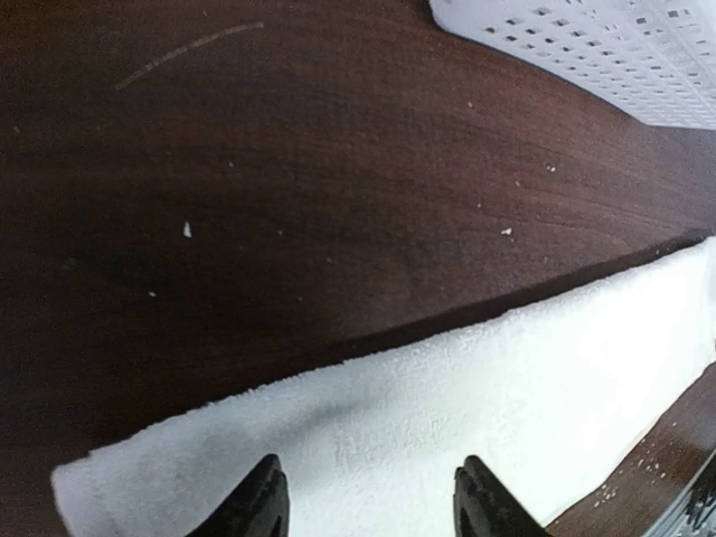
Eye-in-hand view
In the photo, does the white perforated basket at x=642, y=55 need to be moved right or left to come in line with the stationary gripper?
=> Left.
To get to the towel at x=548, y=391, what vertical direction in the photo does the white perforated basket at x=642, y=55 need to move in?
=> Down.
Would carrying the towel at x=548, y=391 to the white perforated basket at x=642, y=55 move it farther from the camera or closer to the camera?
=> Closer.
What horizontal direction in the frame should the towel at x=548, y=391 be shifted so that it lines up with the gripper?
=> Left.
